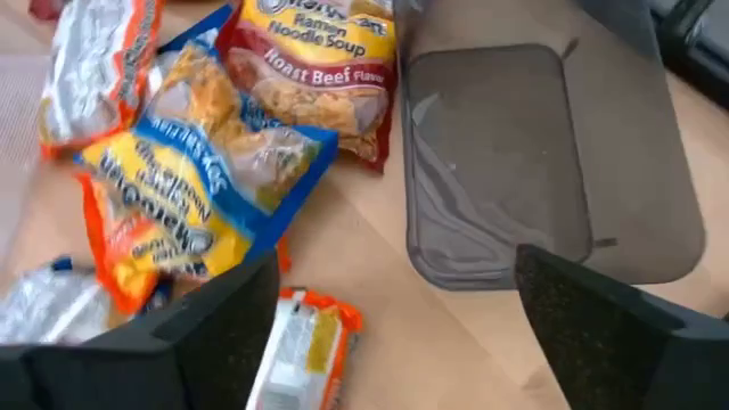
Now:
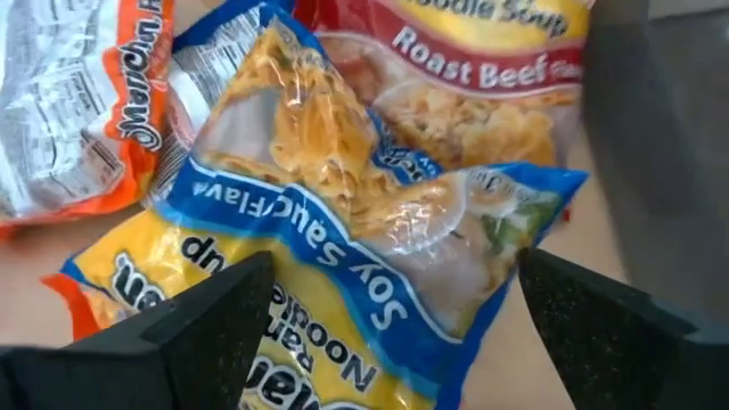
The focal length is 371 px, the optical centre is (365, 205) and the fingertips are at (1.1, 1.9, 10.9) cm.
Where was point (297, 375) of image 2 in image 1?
[179, 214]
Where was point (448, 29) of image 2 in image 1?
[296, 50]
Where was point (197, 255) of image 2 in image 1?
[141, 152]
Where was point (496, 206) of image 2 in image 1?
[289, 146]
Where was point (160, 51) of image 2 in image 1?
[145, 54]
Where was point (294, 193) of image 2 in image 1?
[191, 128]
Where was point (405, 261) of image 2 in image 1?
[235, 164]
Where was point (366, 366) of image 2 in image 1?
[207, 209]
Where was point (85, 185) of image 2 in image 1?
[98, 123]
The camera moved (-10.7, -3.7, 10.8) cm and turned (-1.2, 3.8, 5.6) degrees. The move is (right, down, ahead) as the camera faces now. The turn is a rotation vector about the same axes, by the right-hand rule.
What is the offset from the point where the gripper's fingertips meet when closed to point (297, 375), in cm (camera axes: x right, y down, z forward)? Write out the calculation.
Same point in image 1: (179, 214)
Lens distortion: small
Without the rotation = (179, 214) rotated by (1.2, -3.8, -5.6) degrees = (149, 226)
Parallax in y = 226 − 375 = -149 px
Pixels from centre = 226 − 205 = 21 px
Depth = (focal length × move down − pixels from centre × move ahead) / parallax = (371 × (-3.7) − 21 × 10.8) / (-149) = (-1372.7 − 226.8) / (-149) = -1599.5 / (-149) = 10.7 cm
Right of the camera = (x − centre x) × depth / focal length = (297 − 365) × 10.7 / 371 = -2.0 cm
Down from the camera = (y − centre y) × depth / focal length = (375 − 205) × 10.7 / 371 = 4.9 cm
Offset = (right, down, depth) − fingertips = (-2.0, 4.9, 10.7) − (1.1, 1.9, 10.9) = (-3.1, 3.0, -0.2) cm
Would closing now pinch that exact spot? no
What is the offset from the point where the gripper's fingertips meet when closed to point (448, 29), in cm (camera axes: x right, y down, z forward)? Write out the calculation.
Same point in image 1: (296, 50)
Lens distortion: small
Without the rotation = (296, 50) rotated by (1.2, -3.8, -5.6) degrees = (254, 47)
Parallax in x = 254 − 448 = -194 px
Pixels from centre = 254 − 365 = -111 px
Depth = (focal length × move right − pixels from centre × move ahead) / parallax = (371 × (-10.7) − (-111) × 10.8) / (-194) = (-3969.7 − (-1198.8)) / (-194) = -2770.9 / (-194) = 14.3 cm
Right of the camera = (x − centre x) × depth / focal length = (448 − 365) × 14.3 / 371 = 3.2 cm
Down from the camera = (y − centre y) × depth / focal length = (29 − 205) × 14.3 / 371 = -6.8 cm
Offset = (right, down, depth) − fingertips = (3.2, -6.8, 14.3) − (1.1, 1.9, 10.9) = (2.1, -8.7, 3.4) cm
Would closing now pinch that exact spot? no
